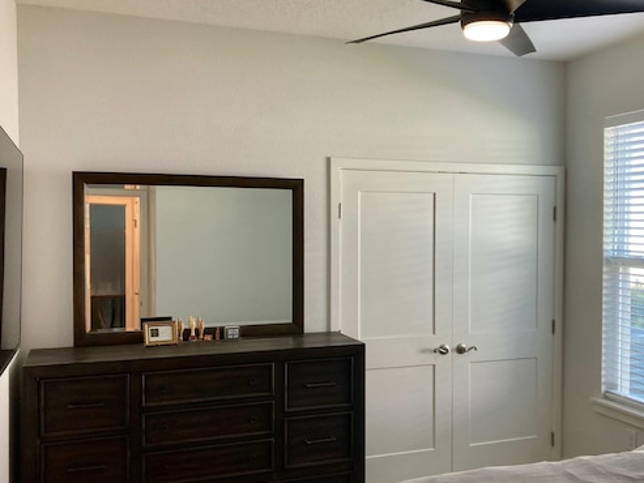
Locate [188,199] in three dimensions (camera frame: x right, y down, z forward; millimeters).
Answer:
(-702, -224, 3510)

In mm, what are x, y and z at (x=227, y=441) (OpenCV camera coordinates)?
(-450, 963, 3154)

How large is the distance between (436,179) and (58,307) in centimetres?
223

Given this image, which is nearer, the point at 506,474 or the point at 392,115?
the point at 506,474

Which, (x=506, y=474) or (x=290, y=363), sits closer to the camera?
(x=506, y=474)

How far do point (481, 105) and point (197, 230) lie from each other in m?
1.93

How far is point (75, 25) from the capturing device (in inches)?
132

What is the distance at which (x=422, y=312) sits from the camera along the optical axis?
396cm

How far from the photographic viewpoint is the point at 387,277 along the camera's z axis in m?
3.89

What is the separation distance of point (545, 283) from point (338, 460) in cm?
185

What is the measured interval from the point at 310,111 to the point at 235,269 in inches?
38.9

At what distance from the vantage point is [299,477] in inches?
129

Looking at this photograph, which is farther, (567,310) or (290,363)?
(567,310)

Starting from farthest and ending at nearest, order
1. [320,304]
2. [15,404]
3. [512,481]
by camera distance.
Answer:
[320,304] > [15,404] > [512,481]

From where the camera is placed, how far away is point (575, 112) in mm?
4184

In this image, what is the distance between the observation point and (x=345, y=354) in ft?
10.9

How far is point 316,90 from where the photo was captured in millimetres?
3755

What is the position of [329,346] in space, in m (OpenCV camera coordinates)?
(0.04, 0.53, 3.30)

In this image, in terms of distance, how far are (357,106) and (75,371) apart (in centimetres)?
208

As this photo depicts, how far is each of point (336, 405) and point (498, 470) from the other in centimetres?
106

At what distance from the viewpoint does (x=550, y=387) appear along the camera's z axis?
14.0 feet

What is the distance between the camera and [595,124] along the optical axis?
4.01 m

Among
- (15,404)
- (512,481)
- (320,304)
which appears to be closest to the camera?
(512,481)
